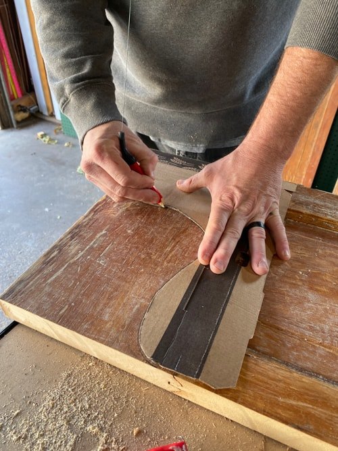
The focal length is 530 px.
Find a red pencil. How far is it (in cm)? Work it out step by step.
Position in the image: (134, 163)
Edges: (118, 133), (163, 207)
Size in the image = √((163 - 118)² + (207 - 133)²) = 87 px
True size ≈ 11.5 cm
Distance = focal length × true size / size in the image = 530 × 11.5 / 87 = 70.1 cm
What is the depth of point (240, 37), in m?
0.738
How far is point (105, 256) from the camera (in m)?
0.632
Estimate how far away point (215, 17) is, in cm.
71.4
